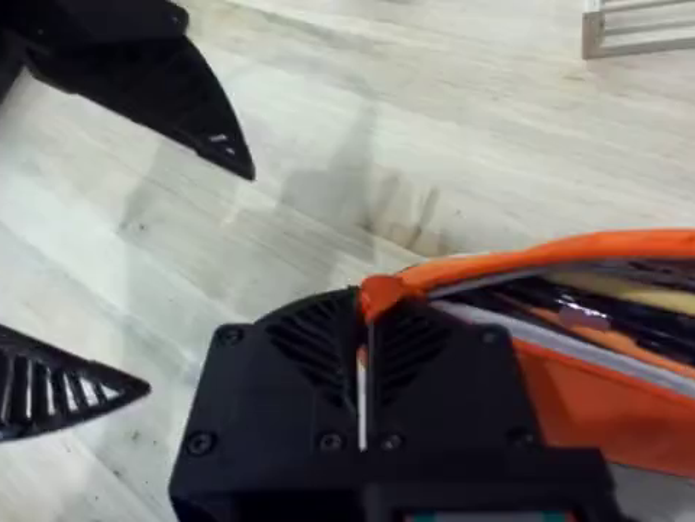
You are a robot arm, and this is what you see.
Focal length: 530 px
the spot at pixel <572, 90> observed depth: 33.3 cm
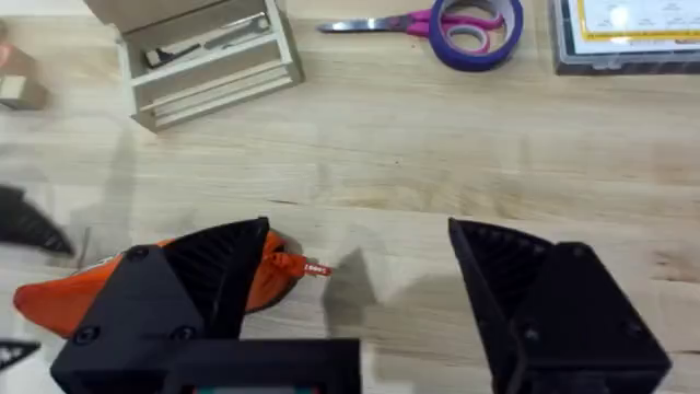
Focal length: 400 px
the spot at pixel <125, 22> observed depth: 44.0 cm
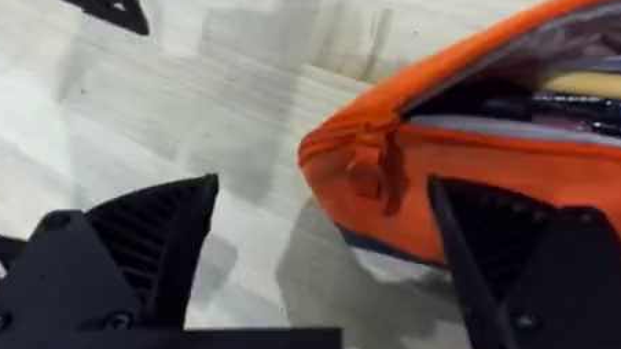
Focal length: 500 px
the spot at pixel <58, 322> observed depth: 11.3 cm
